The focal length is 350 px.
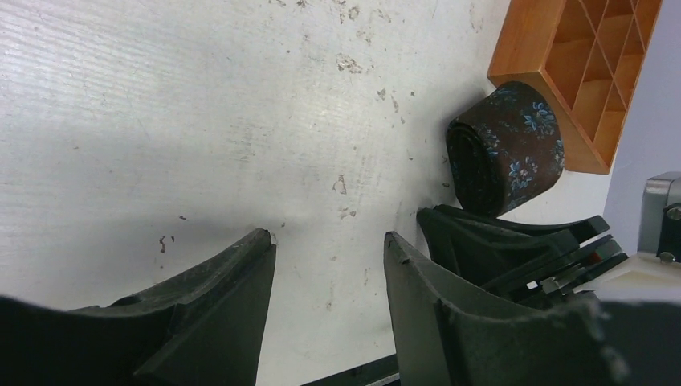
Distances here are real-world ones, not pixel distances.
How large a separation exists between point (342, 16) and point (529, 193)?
0.20 m

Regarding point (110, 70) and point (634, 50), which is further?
point (634, 50)

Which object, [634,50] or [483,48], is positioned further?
[634,50]

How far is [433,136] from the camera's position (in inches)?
11.47

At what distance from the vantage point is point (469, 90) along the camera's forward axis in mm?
312

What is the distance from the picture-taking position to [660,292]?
158mm

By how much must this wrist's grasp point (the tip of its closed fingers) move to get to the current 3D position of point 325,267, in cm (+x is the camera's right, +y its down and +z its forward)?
(-0.4, 3.2, 9.5)

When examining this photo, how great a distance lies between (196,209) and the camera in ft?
0.60

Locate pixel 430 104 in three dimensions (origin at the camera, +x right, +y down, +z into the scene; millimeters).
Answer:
(75, -75, 283)

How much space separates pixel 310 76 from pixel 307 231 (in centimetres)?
9.7

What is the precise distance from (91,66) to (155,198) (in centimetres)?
6.3

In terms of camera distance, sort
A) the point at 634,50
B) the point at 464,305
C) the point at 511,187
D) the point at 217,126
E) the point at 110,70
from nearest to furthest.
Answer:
1. the point at 464,305
2. the point at 110,70
3. the point at 217,126
4. the point at 511,187
5. the point at 634,50

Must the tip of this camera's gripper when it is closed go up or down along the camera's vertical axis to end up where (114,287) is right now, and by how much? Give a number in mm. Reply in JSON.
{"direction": "down", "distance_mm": 26}

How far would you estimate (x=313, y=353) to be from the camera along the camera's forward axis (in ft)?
0.82

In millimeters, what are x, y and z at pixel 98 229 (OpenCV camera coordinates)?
(-109, 15, 157)

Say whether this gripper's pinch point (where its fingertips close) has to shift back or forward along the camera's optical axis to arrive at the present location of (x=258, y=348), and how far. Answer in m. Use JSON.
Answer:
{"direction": "back", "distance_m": 0.026}

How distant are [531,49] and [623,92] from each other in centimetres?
25.8

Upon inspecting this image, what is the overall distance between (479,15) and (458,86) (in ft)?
0.21

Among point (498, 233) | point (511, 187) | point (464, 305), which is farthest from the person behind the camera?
point (511, 187)

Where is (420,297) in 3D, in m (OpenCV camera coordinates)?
(0.019, 0.023, 0.080)

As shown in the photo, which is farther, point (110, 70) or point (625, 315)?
point (110, 70)

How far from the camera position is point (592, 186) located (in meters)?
0.56

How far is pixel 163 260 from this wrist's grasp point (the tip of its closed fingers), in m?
0.09

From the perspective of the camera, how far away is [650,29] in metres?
0.46

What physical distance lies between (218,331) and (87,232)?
11.1 centimetres

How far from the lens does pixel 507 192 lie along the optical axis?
0.26m

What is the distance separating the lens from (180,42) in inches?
6.46
